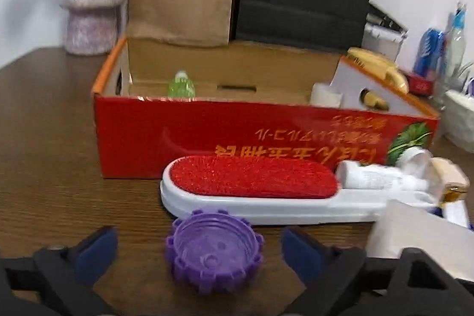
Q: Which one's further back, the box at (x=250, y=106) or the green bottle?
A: The more distant is the green bottle.
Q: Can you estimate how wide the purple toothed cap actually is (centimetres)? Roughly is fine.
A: I'd say 5 cm.
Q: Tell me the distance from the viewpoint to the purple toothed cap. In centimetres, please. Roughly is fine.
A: Depth: 17 cm.
